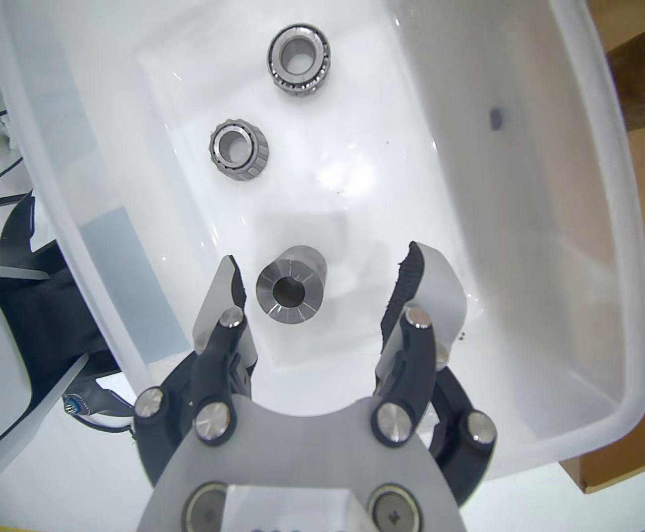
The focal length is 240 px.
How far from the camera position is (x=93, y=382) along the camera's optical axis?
18.98 inches

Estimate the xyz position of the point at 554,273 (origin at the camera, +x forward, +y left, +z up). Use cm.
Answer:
(9.9, -10.6, -0.9)

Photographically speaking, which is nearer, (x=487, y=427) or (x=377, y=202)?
(x=487, y=427)

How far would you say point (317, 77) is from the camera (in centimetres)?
14.2

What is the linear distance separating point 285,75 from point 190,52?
78 mm

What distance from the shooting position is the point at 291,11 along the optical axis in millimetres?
147

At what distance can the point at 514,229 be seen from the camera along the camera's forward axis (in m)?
0.117

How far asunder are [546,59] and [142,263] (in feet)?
0.847

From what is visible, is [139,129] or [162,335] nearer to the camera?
[139,129]

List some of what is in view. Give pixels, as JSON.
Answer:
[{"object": "slotted steel sleeve", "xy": [292, 292]}, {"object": "bin", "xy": [579, 227]}]

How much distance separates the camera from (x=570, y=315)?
0.317ft

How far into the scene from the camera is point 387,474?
48 millimetres

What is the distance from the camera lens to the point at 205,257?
7.30 inches

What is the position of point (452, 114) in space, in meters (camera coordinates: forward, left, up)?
(0.133, -0.079, 0.080)

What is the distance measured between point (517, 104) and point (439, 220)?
83 millimetres

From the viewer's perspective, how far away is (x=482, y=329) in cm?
17.1

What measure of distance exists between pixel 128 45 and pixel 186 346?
9.36 inches
